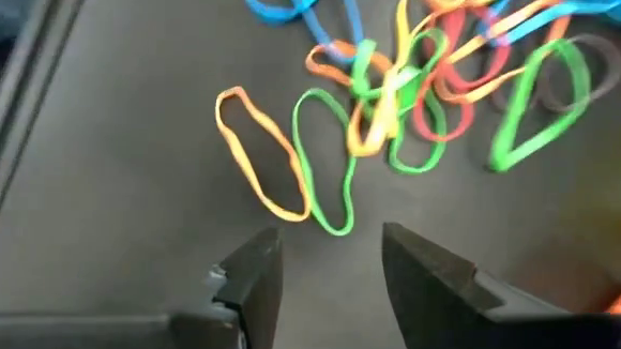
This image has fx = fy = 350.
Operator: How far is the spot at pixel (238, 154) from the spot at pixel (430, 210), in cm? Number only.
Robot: 10.6
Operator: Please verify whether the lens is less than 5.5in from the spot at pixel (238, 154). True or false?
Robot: false
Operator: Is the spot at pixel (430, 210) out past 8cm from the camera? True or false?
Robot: true
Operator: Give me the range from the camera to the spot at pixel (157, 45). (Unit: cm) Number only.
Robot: 17.4
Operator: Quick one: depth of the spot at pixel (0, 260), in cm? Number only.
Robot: 17.3
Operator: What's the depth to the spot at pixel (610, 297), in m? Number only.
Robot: 0.197
